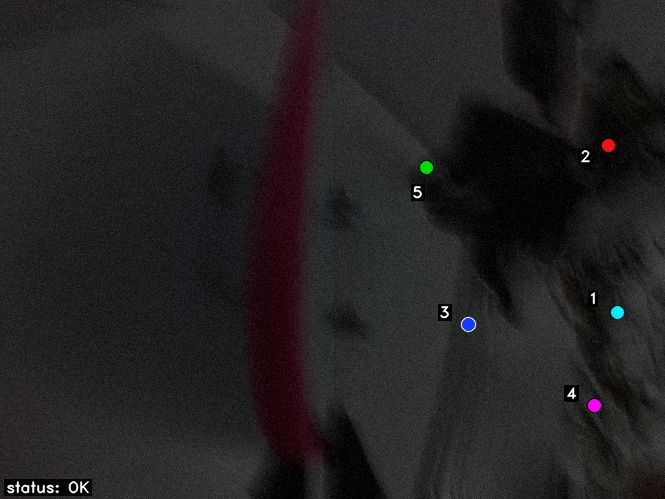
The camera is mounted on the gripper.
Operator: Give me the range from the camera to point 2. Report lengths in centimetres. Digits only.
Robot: 18.7
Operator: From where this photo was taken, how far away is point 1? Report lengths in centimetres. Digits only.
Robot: 291.2
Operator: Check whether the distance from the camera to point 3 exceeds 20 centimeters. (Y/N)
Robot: Y
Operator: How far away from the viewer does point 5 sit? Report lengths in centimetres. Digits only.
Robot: 69.2
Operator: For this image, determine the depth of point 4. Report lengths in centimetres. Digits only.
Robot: 69.1
